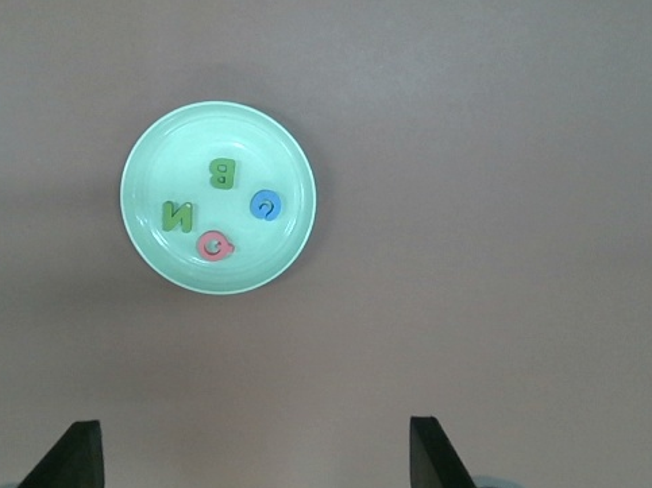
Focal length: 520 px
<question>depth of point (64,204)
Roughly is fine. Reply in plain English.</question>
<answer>The depth of point (64,204) is 53 cm.</answer>
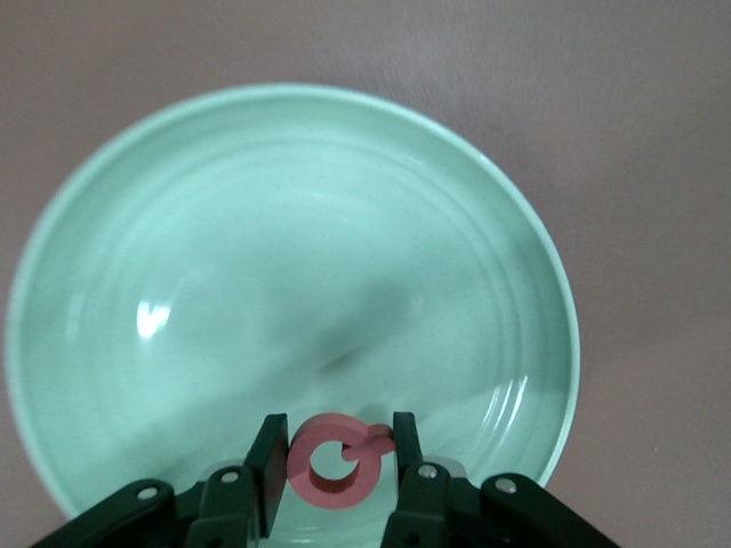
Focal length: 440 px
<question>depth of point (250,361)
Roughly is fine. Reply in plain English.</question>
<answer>The depth of point (250,361) is 17 cm.</answer>
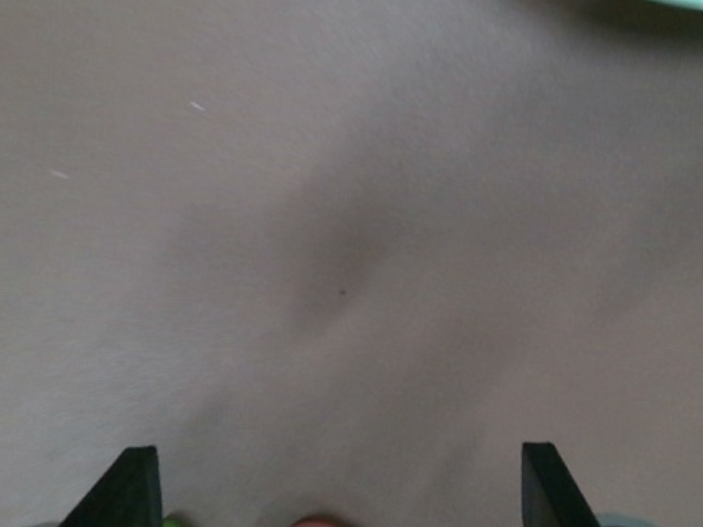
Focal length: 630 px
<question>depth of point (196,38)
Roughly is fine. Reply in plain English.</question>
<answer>The depth of point (196,38) is 19 cm.</answer>
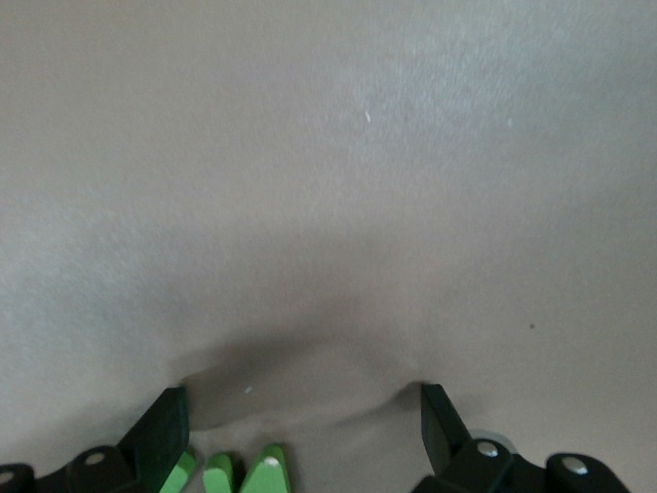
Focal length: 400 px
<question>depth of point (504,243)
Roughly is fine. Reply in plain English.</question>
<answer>The depth of point (504,243) is 14 cm.</answer>
